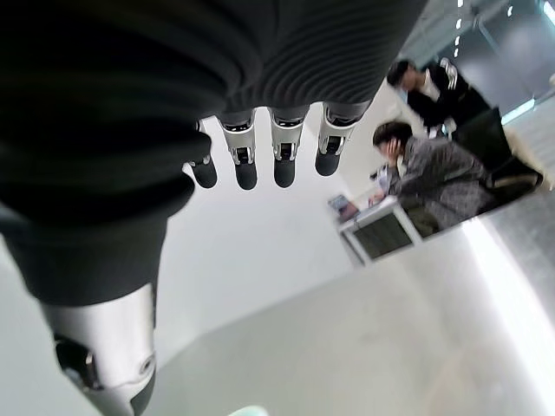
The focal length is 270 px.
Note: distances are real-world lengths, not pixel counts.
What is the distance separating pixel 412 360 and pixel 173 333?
80.9 centimetres

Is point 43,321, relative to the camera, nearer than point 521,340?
No

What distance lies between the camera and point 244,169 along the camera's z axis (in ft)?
0.561

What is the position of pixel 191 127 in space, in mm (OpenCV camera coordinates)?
(-17, -22, 66)

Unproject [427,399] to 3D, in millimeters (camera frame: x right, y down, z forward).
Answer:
(125, 137, 208)

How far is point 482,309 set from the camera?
10.11 inches

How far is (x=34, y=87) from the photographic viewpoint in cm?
4.8

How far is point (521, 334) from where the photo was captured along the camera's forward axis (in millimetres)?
223

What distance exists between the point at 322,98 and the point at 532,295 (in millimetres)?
293

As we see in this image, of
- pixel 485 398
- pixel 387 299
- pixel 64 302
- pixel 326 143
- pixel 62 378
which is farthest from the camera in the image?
pixel 62 378

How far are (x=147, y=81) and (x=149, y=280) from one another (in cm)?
5.1

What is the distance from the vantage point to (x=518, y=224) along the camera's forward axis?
0.337 m

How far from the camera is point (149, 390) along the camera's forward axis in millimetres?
89

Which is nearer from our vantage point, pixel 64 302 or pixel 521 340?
pixel 64 302

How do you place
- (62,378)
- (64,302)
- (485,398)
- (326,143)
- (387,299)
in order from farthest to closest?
1. (62,378)
2. (387,299)
3. (485,398)
4. (326,143)
5. (64,302)

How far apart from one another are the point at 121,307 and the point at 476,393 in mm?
257

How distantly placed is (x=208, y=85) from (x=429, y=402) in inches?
10.21

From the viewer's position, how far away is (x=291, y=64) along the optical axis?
0.243 feet

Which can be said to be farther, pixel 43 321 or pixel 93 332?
pixel 43 321

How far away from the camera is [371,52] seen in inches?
2.78

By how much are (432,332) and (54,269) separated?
11.99 inches

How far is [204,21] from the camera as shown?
51 millimetres

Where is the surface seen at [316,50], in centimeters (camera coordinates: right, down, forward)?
(1.4, -4.3, 7.0)
